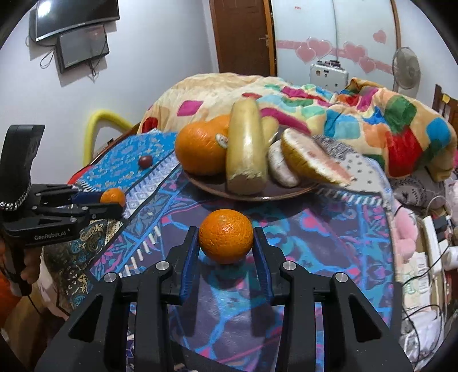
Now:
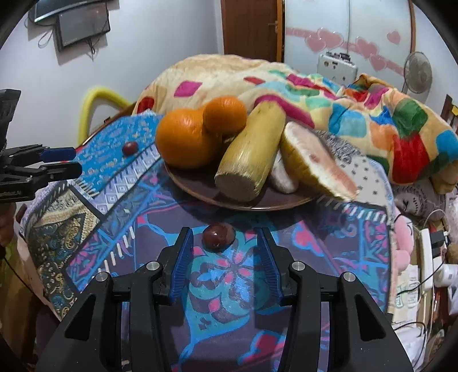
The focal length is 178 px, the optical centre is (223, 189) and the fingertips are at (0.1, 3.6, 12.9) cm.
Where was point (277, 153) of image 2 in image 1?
[279, 155]
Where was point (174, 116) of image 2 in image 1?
[190, 129]
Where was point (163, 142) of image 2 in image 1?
[182, 152]
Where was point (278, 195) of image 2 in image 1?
[284, 189]
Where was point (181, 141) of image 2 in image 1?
[198, 151]
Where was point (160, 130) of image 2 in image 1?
[179, 142]
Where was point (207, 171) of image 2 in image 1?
[222, 175]
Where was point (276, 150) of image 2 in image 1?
[278, 152]
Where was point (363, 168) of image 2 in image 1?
[357, 163]
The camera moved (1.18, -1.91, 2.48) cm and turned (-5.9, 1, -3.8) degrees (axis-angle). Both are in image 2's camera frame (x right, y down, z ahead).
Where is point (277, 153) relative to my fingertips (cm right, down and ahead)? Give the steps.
In image 1: (279, 155)
Lens distortion: small
Corrected for the turn = (279, 155) rotated by (5.9, -1, 3.8) degrees = (280, 140)
Disparity in y = 140 − 153 = -13 px
Pixels from centre = 140 − 189 = -49 px
Depth = (focal length × move down − pixels from centre × move ahead) ÷ disparity = (178 × (-1.91) − (-49) × 2.48) ÷ (-13) = (-339.98 − (-121.52)) ÷ (-13) = -218.46 ÷ (-13) = 16.8 cm
Right of the camera ≈ 5.3 cm
Down from the camera ≈ -3.6 cm
From the fingertips = (right, down, depth) − fingertips = (5.3, -3.6, 16.8) − (0.1, 3.6, 12.9) = (5.2, -7.2, 3.9) cm
Between the fingers? no
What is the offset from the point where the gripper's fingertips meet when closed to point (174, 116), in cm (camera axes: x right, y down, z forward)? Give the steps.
In image 1: (190, 129)
Lens distortion: too large to triangulate
Depth ≈ 14.9 cm
Right of the camera ≈ -4.6 cm
Down from the camera ≈ -6.8 cm
From the fingertips = (right, down, depth) − fingertips = (-4.6, -6.8, 14.9) − (0.1, 3.6, 12.9) = (-4.7, -10.4, 2.0) cm
Between the fingers? no
